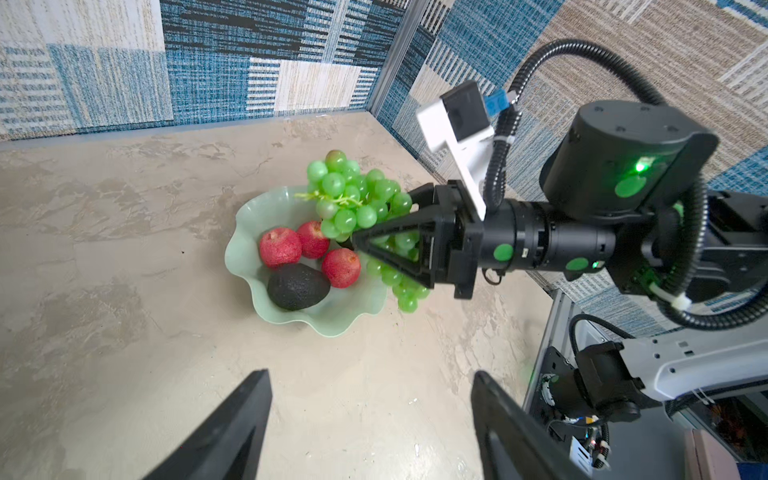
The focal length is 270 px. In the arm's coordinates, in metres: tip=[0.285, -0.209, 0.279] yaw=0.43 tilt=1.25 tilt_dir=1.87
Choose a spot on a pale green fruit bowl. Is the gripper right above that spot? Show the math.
Pale green fruit bowl: at (241, 233)
Going straight down, the gripper lands at: (268, 466)
Error right in the image ~ -0.092 m
Error up in the image ~ 0.207 m
Image right, in the arm's axes = (cos(yaw), sin(yaw)) = (cos(0.43), sin(0.43)) = (0.909, 0.417)
Image up, in the arm's axes = (-sin(yaw), cos(yaw)) = (-0.417, 0.909)
Move = error right * image right + error up * image up = -0.092 * (0.909, 0.417) + 0.207 * (-0.417, 0.909) = (-0.170, 0.150) m
Goal = tip + move = (0.285, -0.209) + (-0.170, 0.150) = (0.115, -0.059) m
Length of the move = sqrt((-0.170)**2 + 0.150**2) = 0.227 m
Lined up (within 0.02 m)? 0.227 >= 0.02, so no
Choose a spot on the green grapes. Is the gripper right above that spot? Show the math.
Green grapes: at (352, 195)
Going straight down, the gripper lands at: (268, 466)
Error right in the image ~ 0.005 m
Error up in the image ~ 0.150 m
Image right, in the arm's axes = (cos(yaw), sin(yaw)) = (cos(0.43), sin(0.43)) = (0.909, 0.417)
Image up, in the arm's axes = (-sin(yaw), cos(yaw)) = (-0.417, 0.909)
Move = error right * image right + error up * image up = 0.005 * (0.909, 0.417) + 0.150 * (-0.417, 0.909) = (-0.058, 0.138) m
Goal = tip + move = (0.285, -0.209) + (-0.058, 0.138) = (0.227, -0.071) m
Length of the move = sqrt((-0.058)**2 + 0.138**2) = 0.150 m
Lined up (within 0.02 m)? 0.150 >= 0.02, so no
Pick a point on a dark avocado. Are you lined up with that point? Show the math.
Dark avocado: at (297, 287)
Going straight down, the gripper lands at: (268, 466)
Error right in the image ~ -0.013 m, after correcting for the viewing angle (in raw pixels, the point is right of the landing spot)
Error up in the image ~ 0.152 m
Image right, in the arm's axes = (cos(yaw), sin(yaw)) = (cos(0.43), sin(0.43)) = (0.909, 0.417)
Image up, in the arm's axes = (-sin(yaw), cos(yaw)) = (-0.417, 0.909)
Move = error right * image right + error up * image up = -0.013 * (0.909, 0.417) + 0.152 * (-0.417, 0.909) = (-0.075, 0.133) m
Goal = tip + move = (0.285, -0.209) + (-0.075, 0.133) = (0.210, -0.076) m
Length of the move = sqrt((-0.075)**2 + 0.133**2) = 0.153 m
Lined up (within 0.02 m)? 0.153 >= 0.02, so no
